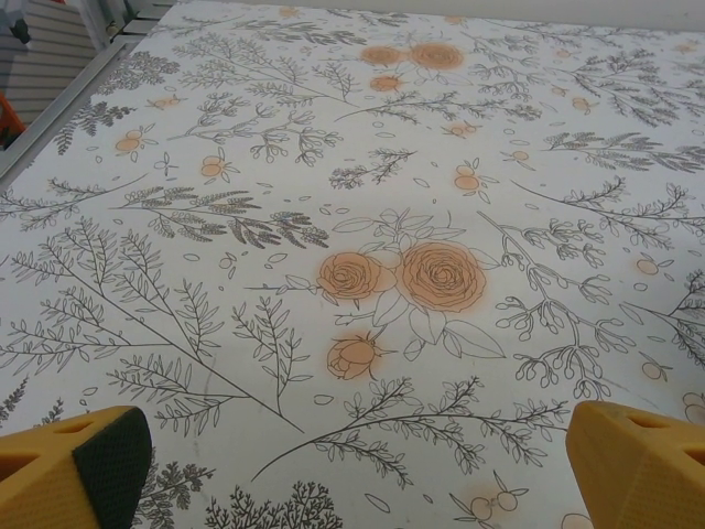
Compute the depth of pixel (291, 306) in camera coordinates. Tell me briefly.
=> 18.5 cm or so.
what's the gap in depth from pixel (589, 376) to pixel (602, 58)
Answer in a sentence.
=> The gap is 15.3 cm.
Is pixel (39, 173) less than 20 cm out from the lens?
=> no
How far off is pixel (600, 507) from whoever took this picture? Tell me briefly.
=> Approximately 8.3 cm.
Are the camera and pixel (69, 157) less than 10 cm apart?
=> no
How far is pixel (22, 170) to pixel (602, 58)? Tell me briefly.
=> Somewhere around 39.3 cm.
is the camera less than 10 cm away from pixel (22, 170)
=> no
